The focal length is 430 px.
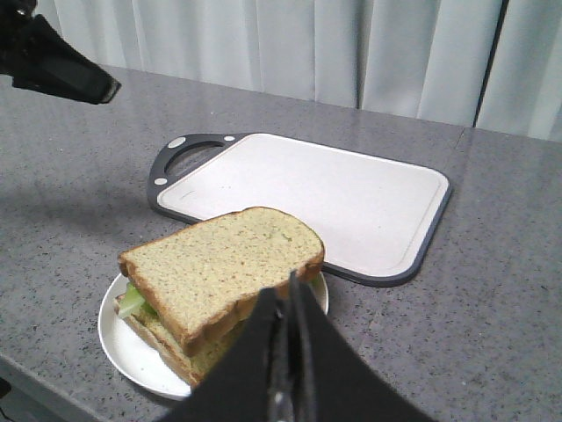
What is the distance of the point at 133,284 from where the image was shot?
331 mm

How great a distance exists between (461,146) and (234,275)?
0.464 m

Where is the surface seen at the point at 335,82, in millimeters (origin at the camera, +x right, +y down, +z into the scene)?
(102, -211, 773)

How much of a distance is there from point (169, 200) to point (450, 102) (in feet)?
1.554

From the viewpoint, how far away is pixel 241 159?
1.969ft

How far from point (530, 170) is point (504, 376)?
354mm

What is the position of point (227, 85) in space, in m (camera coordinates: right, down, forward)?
(-0.105, -0.239, 0.900)

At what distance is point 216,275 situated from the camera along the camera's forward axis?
12.38 inches

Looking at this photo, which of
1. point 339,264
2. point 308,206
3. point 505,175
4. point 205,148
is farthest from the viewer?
point 205,148

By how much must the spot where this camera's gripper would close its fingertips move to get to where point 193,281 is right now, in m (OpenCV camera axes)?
(-0.064, 0.026, 0.193)

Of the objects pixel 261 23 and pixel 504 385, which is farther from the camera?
pixel 261 23

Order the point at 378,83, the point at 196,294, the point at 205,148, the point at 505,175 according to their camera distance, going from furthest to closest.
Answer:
1. the point at 378,83
2. the point at 205,148
3. the point at 505,175
4. the point at 196,294

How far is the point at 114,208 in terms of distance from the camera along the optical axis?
510 mm

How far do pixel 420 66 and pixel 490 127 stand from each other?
5.79 inches

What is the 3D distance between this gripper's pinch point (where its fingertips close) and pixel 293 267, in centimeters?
20.5

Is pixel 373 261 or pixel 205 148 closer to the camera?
pixel 373 261

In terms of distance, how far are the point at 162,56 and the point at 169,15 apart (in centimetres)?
9.4

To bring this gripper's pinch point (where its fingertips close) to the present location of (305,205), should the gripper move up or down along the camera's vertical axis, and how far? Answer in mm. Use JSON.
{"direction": "up", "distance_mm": 27}

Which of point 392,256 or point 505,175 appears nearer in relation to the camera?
point 392,256

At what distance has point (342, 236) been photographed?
447 millimetres

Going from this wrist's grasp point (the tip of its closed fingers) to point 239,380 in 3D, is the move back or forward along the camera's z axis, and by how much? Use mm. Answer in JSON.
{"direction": "back", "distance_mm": 44}

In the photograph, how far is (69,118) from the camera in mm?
751

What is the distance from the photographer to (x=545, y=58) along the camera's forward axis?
0.615m

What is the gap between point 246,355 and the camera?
80 mm

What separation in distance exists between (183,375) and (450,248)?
28.7cm

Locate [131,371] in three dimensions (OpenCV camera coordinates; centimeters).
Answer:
(-10.5, 12.2, 31.2)

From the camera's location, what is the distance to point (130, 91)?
86.6 centimetres
